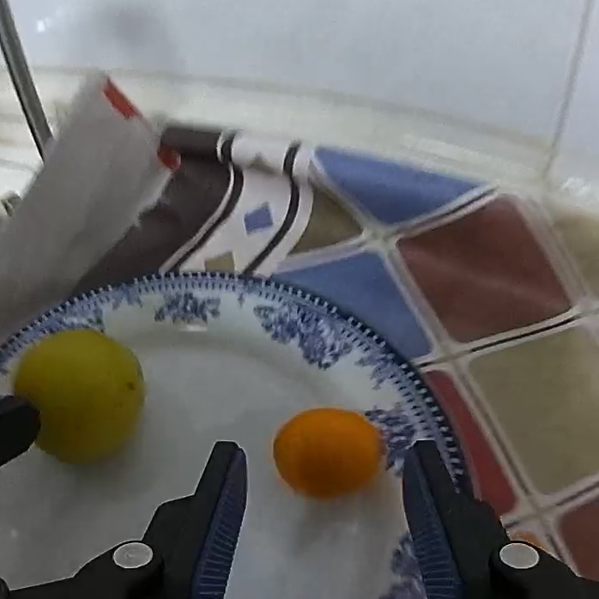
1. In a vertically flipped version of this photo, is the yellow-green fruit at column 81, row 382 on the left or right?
left
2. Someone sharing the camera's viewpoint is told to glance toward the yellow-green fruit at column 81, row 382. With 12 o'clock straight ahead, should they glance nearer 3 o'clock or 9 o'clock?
9 o'clock
